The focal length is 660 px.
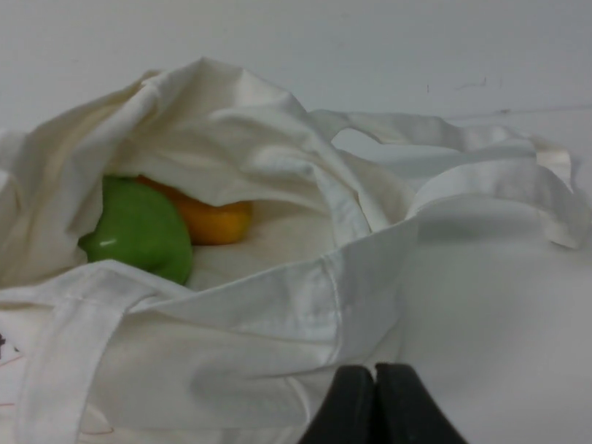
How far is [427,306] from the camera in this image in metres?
0.37

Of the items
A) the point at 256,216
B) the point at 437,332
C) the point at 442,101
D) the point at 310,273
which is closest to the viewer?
the point at 310,273

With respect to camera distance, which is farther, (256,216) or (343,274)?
(256,216)

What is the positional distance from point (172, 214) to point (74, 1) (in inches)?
9.28

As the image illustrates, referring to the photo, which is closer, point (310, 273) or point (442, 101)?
point (310, 273)

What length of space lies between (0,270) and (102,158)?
74 millimetres

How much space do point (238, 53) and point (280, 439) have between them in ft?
1.12

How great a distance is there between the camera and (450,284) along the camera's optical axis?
386mm

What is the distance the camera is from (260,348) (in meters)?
0.28

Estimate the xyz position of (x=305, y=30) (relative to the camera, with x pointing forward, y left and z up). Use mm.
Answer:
(535, -8, 153)

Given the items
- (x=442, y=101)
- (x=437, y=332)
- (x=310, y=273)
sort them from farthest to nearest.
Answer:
(x=442, y=101) > (x=437, y=332) > (x=310, y=273)

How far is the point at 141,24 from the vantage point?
53.3 cm

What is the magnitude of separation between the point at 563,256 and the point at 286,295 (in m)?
0.20

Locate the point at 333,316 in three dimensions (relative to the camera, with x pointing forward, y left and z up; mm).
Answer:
(287, -16, -41)

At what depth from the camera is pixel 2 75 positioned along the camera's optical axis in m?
0.56

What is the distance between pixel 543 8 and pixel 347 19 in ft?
0.51

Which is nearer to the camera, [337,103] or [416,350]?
[416,350]

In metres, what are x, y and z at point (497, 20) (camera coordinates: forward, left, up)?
(0.526, -0.162, 0.162)

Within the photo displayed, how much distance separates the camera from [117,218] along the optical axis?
0.36 metres

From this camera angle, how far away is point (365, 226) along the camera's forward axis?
344 millimetres

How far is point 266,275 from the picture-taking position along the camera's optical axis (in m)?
0.27

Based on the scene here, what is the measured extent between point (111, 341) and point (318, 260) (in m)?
0.09

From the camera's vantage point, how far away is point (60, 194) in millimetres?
338
